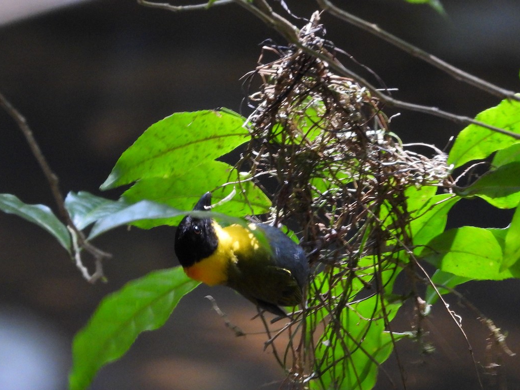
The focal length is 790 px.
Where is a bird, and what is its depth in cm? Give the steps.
Position in the image: (244, 260)
Edges: (177, 228), (305, 289)
Apparent size = sqrt((305 - 177)^2 + (289 - 228)^2) = 142 px
Real size ≈ 8.0 cm
Depth = focal length * real size / apparent size = 790 * 8.0 / 142 = 44.5 cm
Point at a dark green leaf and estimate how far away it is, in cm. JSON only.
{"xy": [123, 323], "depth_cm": 43.6}
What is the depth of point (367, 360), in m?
0.517
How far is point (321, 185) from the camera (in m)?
0.501
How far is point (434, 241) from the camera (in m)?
0.493
